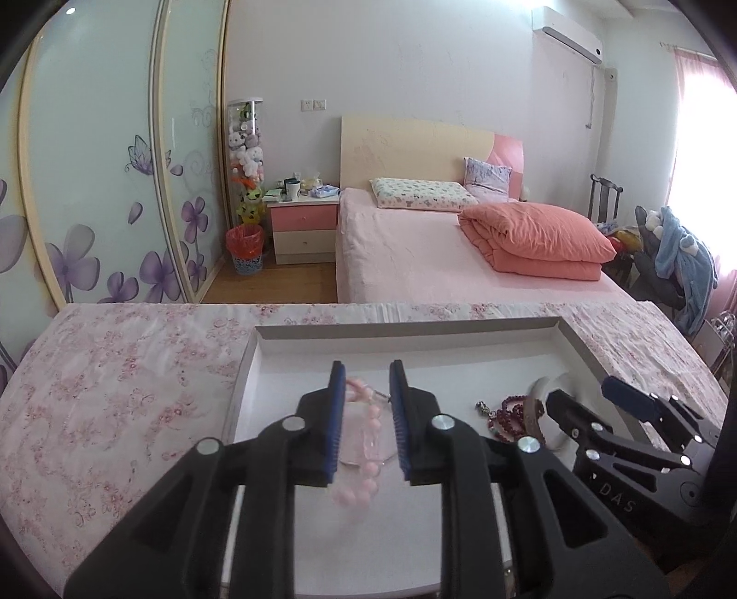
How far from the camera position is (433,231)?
1346mm

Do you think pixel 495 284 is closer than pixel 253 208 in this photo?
Yes

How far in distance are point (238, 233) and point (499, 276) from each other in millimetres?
1579

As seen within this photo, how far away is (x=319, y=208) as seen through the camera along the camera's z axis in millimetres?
1694

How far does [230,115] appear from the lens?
4.657 ft

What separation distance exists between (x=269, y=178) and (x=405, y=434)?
2.13 meters

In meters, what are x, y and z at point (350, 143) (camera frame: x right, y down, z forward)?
(-0.118, -1.073, 1.724)

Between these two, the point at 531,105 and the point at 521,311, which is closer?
the point at 521,311

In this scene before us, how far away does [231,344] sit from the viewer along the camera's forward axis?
10.06 inches

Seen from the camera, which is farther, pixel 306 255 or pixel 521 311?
pixel 306 255

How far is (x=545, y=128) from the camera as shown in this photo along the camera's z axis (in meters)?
1.76

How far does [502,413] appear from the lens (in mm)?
194

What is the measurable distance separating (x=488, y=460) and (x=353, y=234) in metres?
1.27

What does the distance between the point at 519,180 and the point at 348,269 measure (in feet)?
5.88

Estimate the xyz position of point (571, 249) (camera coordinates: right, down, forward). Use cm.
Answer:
(85.9, -21.5, 95.3)

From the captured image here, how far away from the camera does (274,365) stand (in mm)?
232

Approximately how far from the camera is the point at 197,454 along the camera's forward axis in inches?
2.32

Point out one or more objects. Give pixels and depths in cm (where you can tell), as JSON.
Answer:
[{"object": "nightstand", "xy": [305, 230], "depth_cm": 176.3}, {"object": "white tray", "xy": [406, 325], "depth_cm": 24.8}, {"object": "pink bed", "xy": [438, 258], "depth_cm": 111.3}, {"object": "pink bead bracelet", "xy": [366, 424]}]
